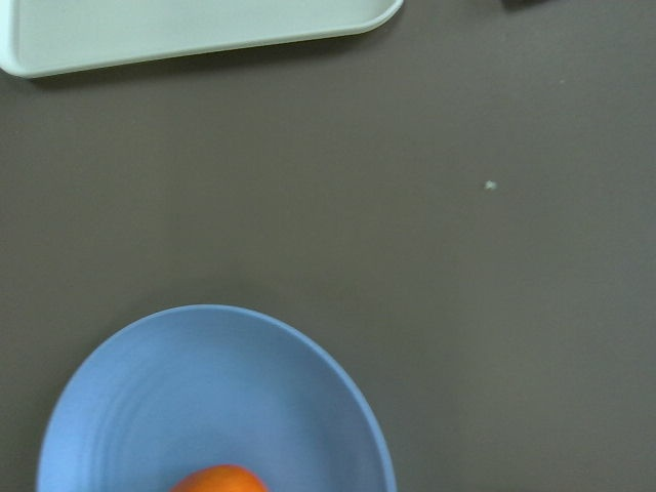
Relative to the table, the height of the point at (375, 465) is 1.7 centimetres.
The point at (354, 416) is 1.6 centimetres above the table.
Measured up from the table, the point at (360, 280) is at 0.0 centimetres.
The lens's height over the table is 29.0 centimetres.
